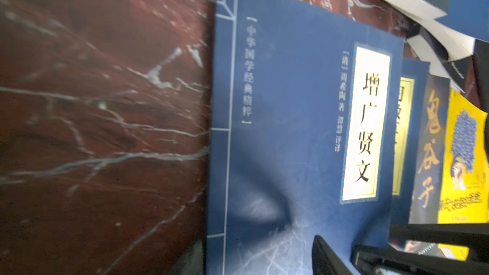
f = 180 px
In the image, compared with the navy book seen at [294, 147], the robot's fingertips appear lower.
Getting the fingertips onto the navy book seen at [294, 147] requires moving 20 millimeters right, 39 millimeters up and 28 millimeters forward.
